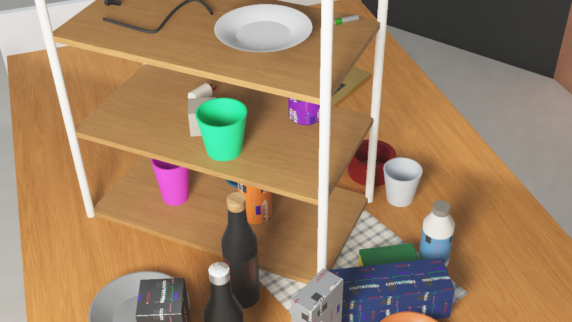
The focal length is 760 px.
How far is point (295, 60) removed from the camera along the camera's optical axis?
118.9 cm

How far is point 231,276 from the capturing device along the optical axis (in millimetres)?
1280

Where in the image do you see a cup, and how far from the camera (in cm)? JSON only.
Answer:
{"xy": [225, 137], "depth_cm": 126.8}

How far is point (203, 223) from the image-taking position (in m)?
1.479

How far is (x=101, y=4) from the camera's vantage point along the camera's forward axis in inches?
53.04

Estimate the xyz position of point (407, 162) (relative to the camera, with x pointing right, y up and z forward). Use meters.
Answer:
(0.245, -0.003, 1.527)

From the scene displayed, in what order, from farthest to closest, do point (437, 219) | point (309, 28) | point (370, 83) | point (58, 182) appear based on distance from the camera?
point (370, 83)
point (58, 182)
point (437, 219)
point (309, 28)

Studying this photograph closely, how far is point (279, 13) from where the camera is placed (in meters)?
1.285

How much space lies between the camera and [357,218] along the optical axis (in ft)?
4.881

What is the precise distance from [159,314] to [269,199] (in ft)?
1.408

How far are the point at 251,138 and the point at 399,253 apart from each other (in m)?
0.339

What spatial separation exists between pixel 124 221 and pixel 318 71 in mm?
552

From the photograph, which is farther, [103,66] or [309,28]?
[103,66]

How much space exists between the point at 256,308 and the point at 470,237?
0.440m

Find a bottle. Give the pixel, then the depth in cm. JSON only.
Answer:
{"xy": [240, 252], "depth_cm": 124.0}

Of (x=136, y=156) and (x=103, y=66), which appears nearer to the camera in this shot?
(x=136, y=156)

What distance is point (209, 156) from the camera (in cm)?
132.3

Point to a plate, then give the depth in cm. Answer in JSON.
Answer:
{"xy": [263, 28], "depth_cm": 126.2}

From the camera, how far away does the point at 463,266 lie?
4.580ft

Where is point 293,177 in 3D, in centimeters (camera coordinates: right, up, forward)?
(1.2, -2.7, 127.5)

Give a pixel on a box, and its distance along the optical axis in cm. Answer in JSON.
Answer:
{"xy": [396, 290], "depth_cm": 125.7}
